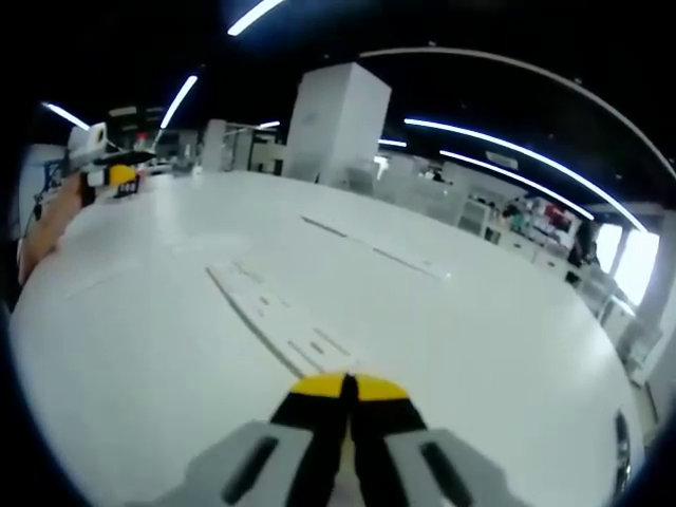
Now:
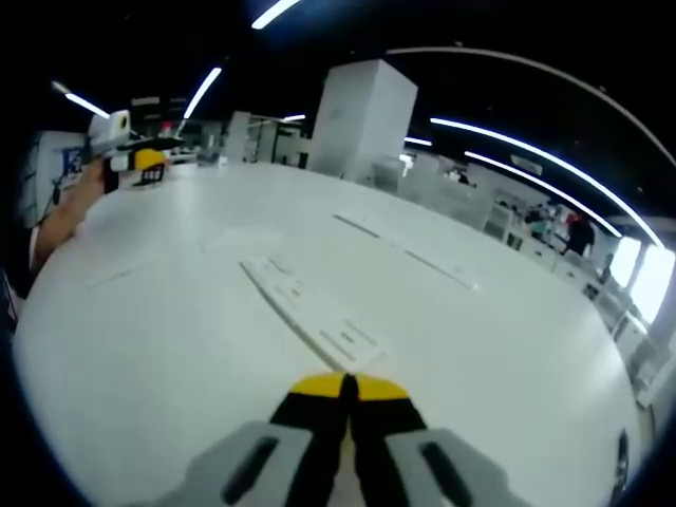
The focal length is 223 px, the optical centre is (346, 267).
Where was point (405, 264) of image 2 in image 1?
[378, 265]
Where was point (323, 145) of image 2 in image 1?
[298, 150]
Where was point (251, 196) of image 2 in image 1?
[224, 205]
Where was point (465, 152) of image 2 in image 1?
[440, 151]
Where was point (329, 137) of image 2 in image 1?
[303, 143]
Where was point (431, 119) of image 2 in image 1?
[405, 120]
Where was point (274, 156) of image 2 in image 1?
[249, 164]
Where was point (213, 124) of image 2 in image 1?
[190, 133]
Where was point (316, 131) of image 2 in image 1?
[290, 137]
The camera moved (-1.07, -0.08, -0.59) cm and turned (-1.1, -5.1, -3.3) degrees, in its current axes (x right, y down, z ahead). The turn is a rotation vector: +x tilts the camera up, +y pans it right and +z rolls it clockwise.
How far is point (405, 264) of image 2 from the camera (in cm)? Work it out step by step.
Same point in image 1: (378, 265)
Lens distortion: small
Without the rotation = (378, 265) rotated by (1.1, 5.1, 3.3) degrees = (399, 263)
Shift in x = 399 - 405 = -6 px, too small to triangulate
Depth by eye ≈ 28.1 cm
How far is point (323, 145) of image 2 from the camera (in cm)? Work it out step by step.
Same point in image 1: (298, 150)
Lens distortion: too large to triangulate
Depth by eye ≈ 297.4 cm
